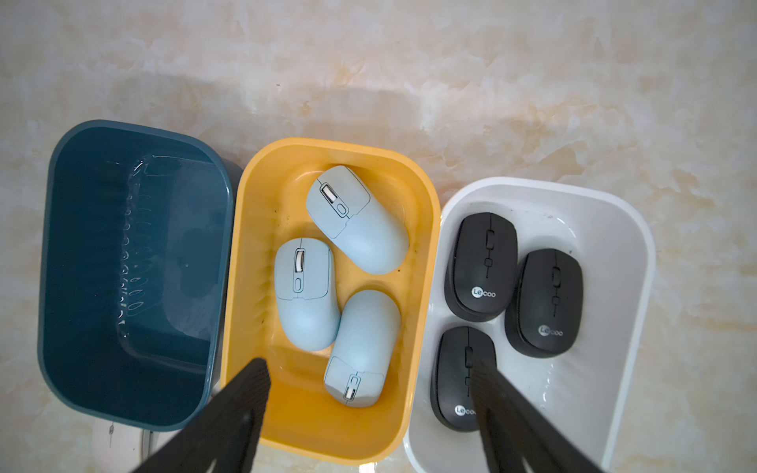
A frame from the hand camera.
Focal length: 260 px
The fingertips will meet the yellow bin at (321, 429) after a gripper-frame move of 46 mm left, 175 mm down and 78 mm forward.
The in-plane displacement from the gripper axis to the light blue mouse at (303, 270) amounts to 65 mm left and 54 mm down.
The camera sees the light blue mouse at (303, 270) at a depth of 247 mm.
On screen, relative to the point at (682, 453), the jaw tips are higher.
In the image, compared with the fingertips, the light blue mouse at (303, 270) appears higher.
